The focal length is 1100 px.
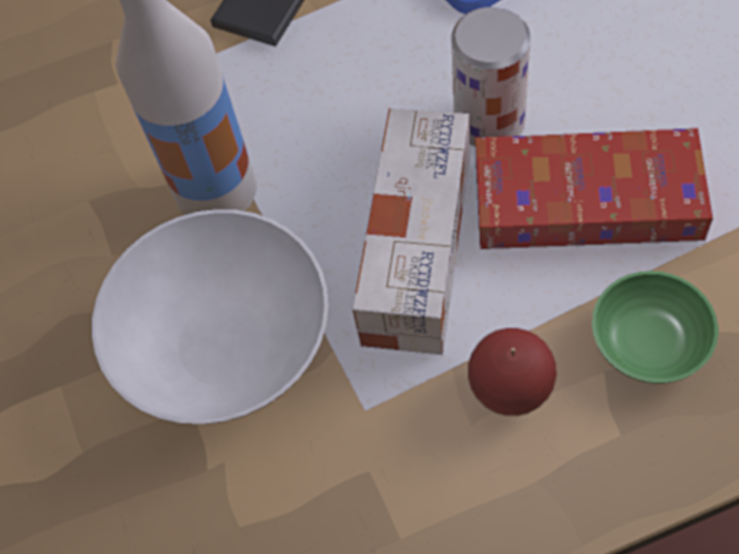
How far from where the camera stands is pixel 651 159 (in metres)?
0.938

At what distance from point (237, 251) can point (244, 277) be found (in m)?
0.023

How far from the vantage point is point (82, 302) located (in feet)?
3.169

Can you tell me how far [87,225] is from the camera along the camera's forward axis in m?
1.003

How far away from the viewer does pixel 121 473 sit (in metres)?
0.887

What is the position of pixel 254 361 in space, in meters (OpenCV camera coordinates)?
(-0.096, 0.070, 0.919)

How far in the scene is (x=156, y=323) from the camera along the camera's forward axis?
934 mm

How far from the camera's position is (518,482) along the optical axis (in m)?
0.854

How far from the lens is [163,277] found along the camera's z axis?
3.084ft

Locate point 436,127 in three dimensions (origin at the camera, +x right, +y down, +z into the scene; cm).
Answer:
(5.7, -12.7, 93.4)

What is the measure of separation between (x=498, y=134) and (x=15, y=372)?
467 mm

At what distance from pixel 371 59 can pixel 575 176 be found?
24.9cm

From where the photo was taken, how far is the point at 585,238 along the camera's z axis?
93.6cm

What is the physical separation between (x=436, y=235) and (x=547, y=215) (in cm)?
10.4

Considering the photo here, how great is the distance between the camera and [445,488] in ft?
2.813

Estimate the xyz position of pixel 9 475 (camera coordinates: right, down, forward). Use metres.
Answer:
(-0.292, 0.161, 0.895)

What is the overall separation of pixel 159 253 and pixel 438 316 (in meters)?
0.249
